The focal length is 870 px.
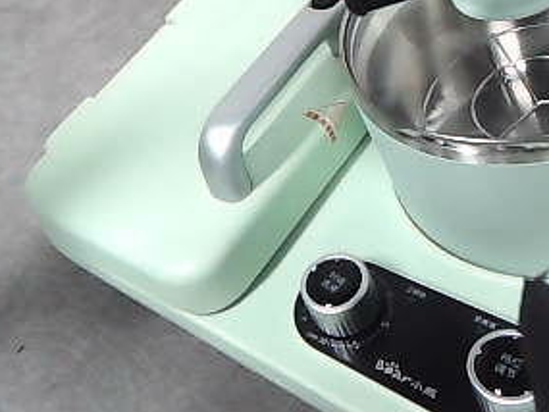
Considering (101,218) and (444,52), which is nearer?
(444,52)

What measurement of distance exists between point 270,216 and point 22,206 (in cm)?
27.0

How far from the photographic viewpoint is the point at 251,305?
1.444 feet

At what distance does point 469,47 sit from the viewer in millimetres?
420

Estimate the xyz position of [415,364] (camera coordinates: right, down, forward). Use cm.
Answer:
(6.0, 6.8, 39.1)

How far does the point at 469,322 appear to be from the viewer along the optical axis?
395mm

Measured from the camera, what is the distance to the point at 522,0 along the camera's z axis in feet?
1.15

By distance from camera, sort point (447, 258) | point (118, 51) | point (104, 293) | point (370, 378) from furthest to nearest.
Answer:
1. point (118, 51)
2. point (104, 293)
3. point (447, 258)
4. point (370, 378)

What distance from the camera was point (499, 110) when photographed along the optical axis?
42.7 cm

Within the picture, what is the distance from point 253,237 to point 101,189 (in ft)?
0.33

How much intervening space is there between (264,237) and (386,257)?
6.0cm

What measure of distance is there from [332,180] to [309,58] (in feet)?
0.22

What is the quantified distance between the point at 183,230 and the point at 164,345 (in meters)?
0.10

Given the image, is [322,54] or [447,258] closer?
[447,258]

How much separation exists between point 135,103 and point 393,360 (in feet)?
0.74

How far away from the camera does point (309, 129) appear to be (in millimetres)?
458

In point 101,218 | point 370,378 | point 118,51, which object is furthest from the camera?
point 118,51

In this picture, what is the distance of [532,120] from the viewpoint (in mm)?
426

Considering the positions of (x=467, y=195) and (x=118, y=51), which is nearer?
(x=467, y=195)

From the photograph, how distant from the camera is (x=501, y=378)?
0.36 metres

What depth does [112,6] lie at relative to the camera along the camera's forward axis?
0.78 m

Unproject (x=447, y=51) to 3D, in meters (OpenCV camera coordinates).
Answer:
(0.083, -0.075, 0.419)

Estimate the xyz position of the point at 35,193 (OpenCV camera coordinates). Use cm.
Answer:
(-14.0, -0.7, 50.4)
